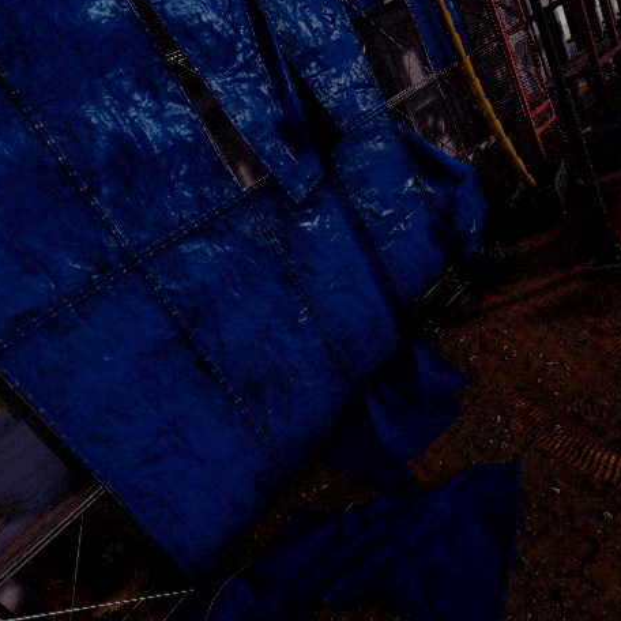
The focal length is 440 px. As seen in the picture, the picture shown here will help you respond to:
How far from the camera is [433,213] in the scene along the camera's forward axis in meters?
19.1

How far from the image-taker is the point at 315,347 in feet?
47.7

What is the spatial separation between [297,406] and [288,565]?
478cm

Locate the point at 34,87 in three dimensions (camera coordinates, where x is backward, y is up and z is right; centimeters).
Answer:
(-1019, 509, -635)

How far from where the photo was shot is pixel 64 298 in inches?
398

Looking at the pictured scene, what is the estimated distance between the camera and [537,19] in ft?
41.5

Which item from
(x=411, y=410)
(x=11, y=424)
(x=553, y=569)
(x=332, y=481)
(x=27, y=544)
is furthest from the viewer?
(x=11, y=424)

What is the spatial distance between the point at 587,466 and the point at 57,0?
52.0 feet

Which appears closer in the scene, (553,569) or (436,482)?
(553,569)

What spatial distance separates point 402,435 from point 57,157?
11.4 metres

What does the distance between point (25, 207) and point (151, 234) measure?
2843mm

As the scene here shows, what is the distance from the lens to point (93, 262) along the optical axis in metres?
10.6

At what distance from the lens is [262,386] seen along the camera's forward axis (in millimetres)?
13155

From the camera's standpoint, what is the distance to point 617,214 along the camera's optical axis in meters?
16.3

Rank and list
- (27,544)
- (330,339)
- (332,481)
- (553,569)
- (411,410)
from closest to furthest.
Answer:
(553,569) < (27,544) < (332,481) < (411,410) < (330,339)

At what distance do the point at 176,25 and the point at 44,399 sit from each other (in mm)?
10373

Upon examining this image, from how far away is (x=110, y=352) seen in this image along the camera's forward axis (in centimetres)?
1060

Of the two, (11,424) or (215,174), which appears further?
(11,424)

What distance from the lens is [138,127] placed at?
1158 cm

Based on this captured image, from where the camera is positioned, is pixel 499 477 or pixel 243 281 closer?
pixel 499 477

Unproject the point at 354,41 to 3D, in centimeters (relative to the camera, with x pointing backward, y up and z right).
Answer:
(-1692, 992, 160)

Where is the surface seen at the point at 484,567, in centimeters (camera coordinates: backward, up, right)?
(-811, -491, 331)

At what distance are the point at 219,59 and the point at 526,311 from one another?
12515mm
